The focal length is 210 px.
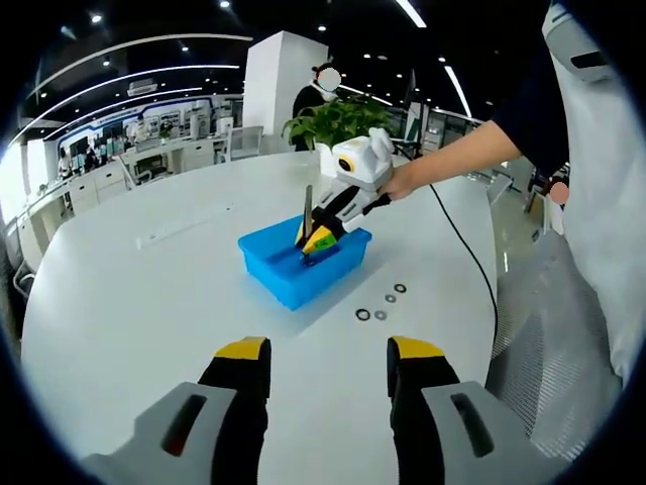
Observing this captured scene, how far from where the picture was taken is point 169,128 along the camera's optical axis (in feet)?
11.551

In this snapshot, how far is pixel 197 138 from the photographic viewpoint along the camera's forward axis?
2.510 m

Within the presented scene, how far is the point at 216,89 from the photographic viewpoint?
13.244ft

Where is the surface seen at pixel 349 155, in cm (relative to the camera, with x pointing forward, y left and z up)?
(26.4, -3.0, 11.8)

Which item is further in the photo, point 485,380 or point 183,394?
point 485,380

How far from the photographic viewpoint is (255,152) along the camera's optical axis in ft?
7.982

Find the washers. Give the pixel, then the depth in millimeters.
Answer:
(363, 314), 257 millimeters

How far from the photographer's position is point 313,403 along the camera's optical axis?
0.513ft

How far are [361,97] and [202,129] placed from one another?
3.047 meters

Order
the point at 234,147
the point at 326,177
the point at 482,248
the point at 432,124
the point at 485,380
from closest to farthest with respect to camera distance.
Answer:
the point at 485,380, the point at 482,248, the point at 326,177, the point at 234,147, the point at 432,124

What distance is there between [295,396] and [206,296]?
0.177 meters

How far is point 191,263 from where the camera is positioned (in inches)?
11.95

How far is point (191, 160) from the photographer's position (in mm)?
2030

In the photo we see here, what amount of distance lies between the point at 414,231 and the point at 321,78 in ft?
5.094

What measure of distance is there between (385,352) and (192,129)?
141.60 inches

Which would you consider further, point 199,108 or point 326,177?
point 199,108

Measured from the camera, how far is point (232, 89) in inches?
164.46

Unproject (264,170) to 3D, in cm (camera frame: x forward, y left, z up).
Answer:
(84.6, 26.5, 31.6)

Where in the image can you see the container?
(293, 274)
